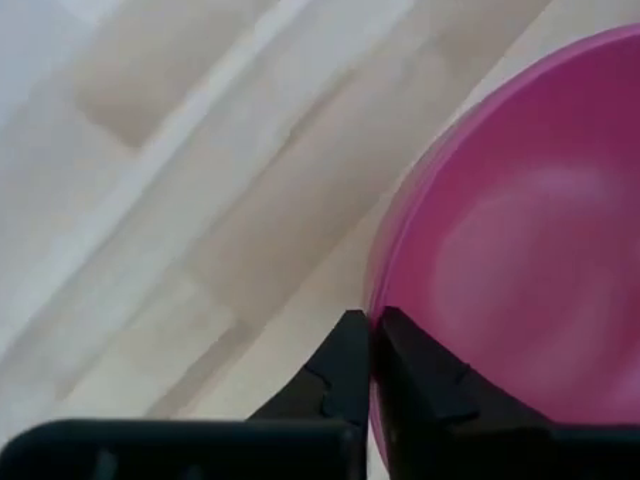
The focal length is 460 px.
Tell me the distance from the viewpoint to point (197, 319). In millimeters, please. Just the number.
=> 208
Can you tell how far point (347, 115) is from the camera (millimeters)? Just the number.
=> 213
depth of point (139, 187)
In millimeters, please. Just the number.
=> 201
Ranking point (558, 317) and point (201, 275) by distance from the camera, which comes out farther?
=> point (201, 275)
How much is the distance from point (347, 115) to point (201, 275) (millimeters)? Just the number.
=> 99
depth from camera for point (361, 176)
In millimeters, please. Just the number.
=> 215
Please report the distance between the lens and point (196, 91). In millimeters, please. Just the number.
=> 203
